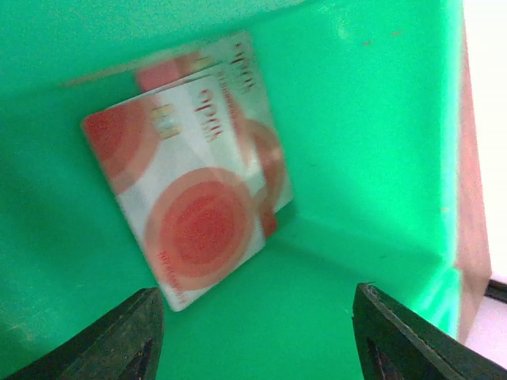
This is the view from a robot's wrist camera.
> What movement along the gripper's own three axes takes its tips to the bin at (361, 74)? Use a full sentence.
The TCP reaches the bin at (361, 74) after a tool-frame translation of 35 millimeters right, 64 millimeters up and 40 millimeters forward.
